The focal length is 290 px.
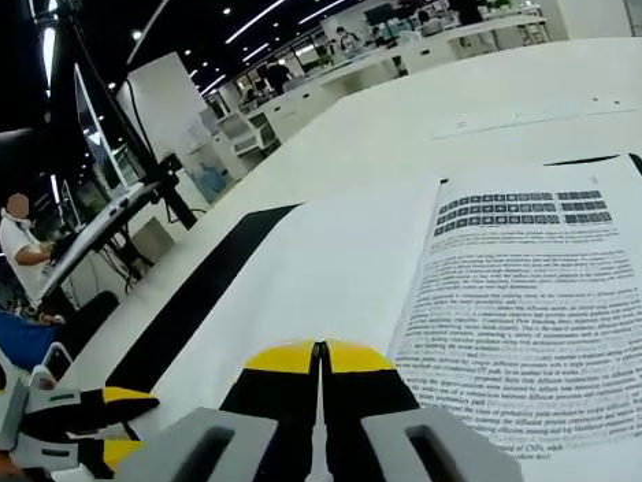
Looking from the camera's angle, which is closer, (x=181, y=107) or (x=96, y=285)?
(x=96, y=285)

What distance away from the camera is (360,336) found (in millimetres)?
156

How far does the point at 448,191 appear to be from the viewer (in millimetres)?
219

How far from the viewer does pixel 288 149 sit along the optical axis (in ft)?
2.146

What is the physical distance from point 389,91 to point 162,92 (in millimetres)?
4502

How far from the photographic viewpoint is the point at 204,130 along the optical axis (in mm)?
3751

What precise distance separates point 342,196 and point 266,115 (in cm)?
270.8

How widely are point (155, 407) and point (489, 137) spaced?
1.372 feet

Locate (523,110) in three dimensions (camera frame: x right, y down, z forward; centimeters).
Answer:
(26.4, -16.1, 27.7)

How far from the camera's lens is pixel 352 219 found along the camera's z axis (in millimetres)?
265

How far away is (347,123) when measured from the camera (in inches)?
23.72

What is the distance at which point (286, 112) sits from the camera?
252.8cm

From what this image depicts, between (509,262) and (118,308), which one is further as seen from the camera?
(118,308)

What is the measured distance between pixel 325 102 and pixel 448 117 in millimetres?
2227

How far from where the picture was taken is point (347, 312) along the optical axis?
176 millimetres

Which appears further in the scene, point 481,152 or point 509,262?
point 481,152

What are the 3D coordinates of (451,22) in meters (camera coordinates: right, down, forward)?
(1.979, -3.184, 3.059)

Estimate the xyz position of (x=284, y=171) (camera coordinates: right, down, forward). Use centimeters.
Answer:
(-6.8, -12.8, 52.2)

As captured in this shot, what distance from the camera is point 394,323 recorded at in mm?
151

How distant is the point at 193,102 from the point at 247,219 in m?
4.748

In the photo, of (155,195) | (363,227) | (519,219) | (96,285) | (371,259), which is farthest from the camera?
(96,285)

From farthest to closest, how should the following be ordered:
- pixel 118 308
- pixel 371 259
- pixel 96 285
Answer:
1. pixel 96 285
2. pixel 118 308
3. pixel 371 259

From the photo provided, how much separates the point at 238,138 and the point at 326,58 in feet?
10.383
